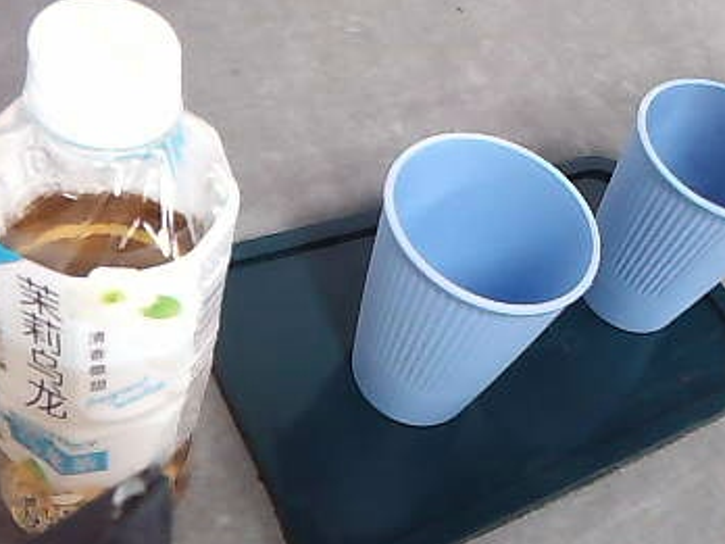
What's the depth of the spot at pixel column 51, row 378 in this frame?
about 0.261 meters

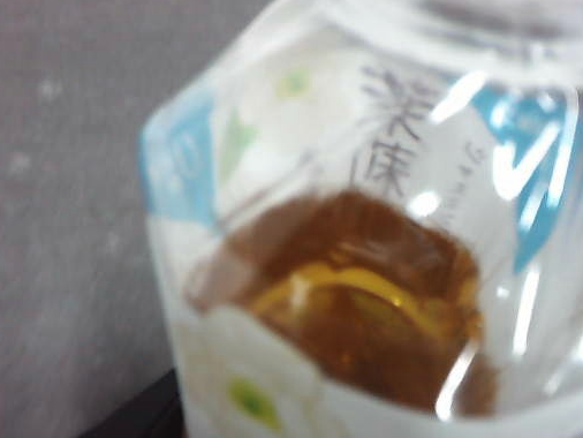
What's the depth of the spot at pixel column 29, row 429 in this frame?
about 0.211 meters

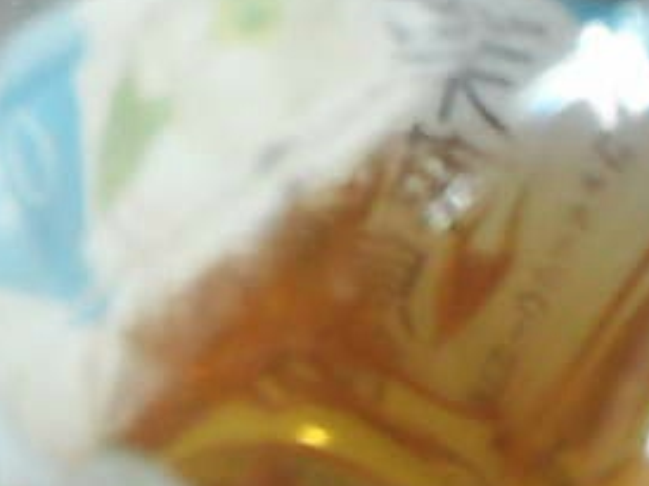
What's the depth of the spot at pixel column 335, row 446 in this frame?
about 0.192 meters

